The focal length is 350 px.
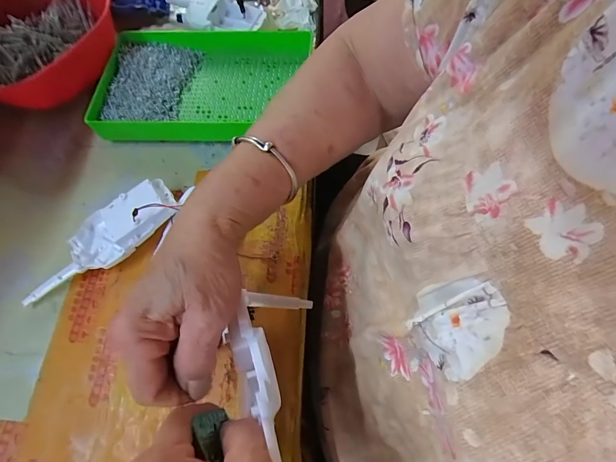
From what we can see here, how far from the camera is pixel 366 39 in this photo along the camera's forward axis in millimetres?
283

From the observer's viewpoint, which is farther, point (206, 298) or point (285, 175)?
point (285, 175)

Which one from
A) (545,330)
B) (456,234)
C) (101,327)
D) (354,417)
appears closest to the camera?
(545,330)

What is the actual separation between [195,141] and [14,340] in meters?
0.257

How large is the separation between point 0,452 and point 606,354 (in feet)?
1.349

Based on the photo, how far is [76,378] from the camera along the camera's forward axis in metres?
0.302

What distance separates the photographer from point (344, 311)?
0.317 meters

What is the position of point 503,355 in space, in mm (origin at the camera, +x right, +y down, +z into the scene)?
(89, 57, 158)

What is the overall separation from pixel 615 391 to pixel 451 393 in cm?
7.1

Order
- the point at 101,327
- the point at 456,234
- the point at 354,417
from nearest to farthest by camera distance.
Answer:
1. the point at 456,234
2. the point at 354,417
3. the point at 101,327

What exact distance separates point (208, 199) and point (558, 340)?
7.95 inches

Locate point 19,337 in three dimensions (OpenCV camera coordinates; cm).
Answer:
(-26.3, 9.7, 31.8)

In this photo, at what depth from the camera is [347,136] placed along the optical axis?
29.3 cm

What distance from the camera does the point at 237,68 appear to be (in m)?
0.438

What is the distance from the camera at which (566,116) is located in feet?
0.480

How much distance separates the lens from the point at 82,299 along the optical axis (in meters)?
0.332

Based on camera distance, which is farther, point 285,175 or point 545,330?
point 285,175

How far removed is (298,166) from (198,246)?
4.09 inches

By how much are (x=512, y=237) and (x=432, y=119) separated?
82mm

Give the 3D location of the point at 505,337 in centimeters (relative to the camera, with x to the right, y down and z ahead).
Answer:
(9.1, 4.9, 16.0)

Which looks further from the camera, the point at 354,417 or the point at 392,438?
the point at 354,417

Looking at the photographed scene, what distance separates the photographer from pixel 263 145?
0.256 meters

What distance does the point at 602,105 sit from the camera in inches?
5.35
